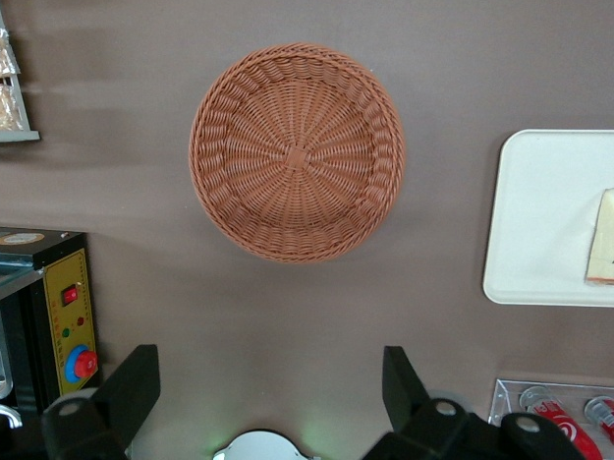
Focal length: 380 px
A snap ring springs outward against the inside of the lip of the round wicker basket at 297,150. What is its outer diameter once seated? Around 275 millimeters
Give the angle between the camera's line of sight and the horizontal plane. Around 74°
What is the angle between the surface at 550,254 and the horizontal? Around 0°
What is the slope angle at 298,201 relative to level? Around 1°
